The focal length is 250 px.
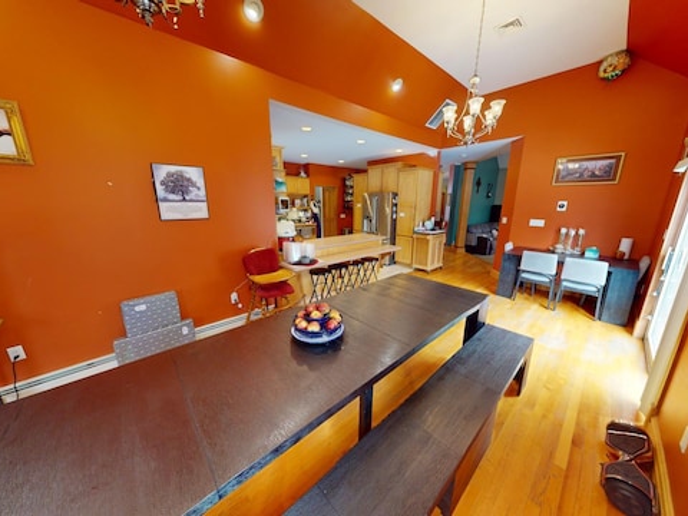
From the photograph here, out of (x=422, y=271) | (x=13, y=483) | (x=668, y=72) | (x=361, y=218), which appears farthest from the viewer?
(x=361, y=218)

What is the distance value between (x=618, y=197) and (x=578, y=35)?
6.49 ft

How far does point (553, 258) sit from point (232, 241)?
400 cm

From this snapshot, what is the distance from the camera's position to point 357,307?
1.73 metres

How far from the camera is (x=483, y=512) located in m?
1.25

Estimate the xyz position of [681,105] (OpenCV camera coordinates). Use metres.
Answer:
(3.72, -1.69, 2.81)

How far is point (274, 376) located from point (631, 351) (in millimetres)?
3580

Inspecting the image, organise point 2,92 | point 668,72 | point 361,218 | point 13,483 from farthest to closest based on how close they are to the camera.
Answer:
point 361,218 → point 668,72 → point 2,92 → point 13,483

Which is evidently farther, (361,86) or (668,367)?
(361,86)

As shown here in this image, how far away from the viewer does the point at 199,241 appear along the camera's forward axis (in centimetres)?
253

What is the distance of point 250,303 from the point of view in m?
2.97

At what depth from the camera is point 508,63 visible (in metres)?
3.34

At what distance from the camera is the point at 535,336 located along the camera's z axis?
9.33 ft

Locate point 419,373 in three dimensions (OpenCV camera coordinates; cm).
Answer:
(65, 100, 221)

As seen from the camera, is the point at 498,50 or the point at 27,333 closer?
the point at 27,333

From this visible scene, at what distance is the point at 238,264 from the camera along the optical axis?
283cm

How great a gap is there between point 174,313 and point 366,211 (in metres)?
4.53

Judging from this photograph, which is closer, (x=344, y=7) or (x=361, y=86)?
(x=344, y=7)

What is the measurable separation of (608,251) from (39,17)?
6.02 m

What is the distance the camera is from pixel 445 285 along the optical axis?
83.7 inches

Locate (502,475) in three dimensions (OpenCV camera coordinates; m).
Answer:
(0.88, 1.21, 1.42)

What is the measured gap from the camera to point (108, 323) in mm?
2182

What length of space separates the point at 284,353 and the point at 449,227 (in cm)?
725
